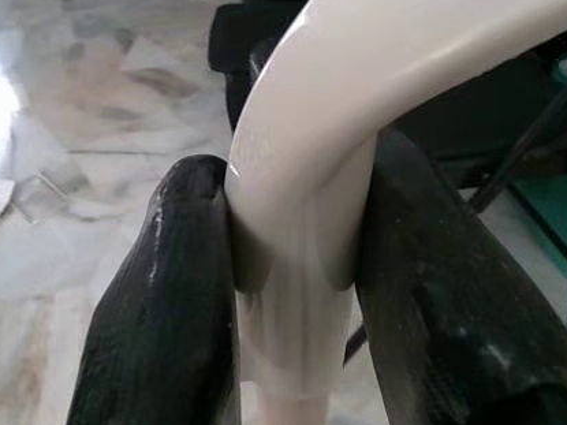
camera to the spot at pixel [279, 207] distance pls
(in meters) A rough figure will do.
0.07 m, roughly.

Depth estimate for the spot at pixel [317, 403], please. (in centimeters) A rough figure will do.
12 cm, roughly.

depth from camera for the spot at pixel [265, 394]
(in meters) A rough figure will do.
The camera is 0.11 m from the spot at pixel [265, 394].

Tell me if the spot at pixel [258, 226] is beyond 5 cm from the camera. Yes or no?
yes

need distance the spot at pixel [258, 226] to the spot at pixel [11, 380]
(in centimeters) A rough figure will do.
Straight line: 101 cm.

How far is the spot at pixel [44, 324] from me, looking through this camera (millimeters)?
Its depth is about 1005 mm.

